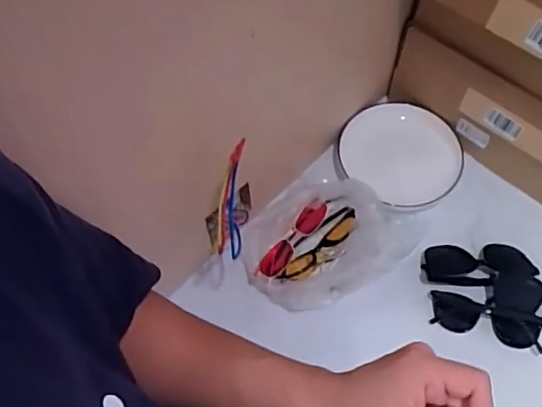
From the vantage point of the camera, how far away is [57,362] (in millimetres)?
294

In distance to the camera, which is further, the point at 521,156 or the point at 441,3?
the point at 521,156

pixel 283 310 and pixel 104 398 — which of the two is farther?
pixel 283 310

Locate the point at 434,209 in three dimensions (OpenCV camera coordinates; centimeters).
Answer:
(22.7, 0.8, 78.9)

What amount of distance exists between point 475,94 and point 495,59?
84 mm

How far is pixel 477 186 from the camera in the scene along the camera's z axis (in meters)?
0.82

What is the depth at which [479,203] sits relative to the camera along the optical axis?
802mm

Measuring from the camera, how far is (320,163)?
0.84m

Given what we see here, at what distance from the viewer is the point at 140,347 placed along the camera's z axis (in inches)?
17.69

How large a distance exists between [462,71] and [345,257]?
0.931 feet

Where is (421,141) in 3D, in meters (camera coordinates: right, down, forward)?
(0.220, -0.091, 0.834)

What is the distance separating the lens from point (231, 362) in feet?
1.46

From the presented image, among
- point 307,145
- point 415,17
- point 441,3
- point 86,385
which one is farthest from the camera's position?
point 307,145

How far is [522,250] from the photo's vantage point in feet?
2.51

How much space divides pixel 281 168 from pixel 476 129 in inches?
10.96

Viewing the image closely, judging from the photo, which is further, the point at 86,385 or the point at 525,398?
the point at 525,398

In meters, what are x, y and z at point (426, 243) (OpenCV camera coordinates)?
(0.209, 0.054, 0.766)

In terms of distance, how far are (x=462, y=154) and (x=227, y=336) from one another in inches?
20.13

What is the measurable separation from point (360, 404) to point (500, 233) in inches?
18.51

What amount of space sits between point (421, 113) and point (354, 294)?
11.70 inches

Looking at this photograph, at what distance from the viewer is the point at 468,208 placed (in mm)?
796

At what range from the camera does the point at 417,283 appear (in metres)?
0.74

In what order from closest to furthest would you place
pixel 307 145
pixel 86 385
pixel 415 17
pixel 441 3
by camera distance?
pixel 86 385, pixel 441 3, pixel 415 17, pixel 307 145
